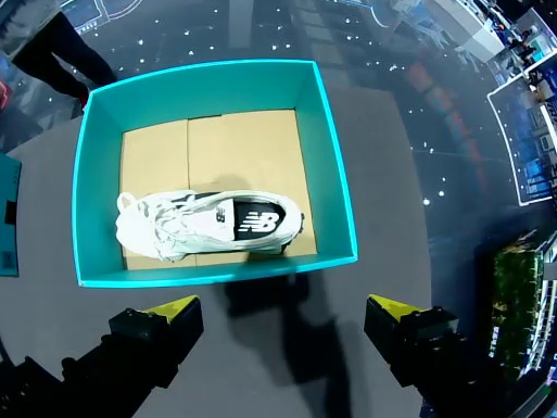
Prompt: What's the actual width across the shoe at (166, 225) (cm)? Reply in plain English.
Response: The real-world width of the shoe at (166, 225) is close to 7.4 cm.

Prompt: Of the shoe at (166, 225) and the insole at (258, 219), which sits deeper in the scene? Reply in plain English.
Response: Given the shoe at (166, 225) and the insole at (258, 219), the farther one from the lens is the insole.

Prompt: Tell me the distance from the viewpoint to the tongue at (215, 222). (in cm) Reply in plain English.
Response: Measured from the camera, the tongue at (215, 222) is 28.0 cm away.

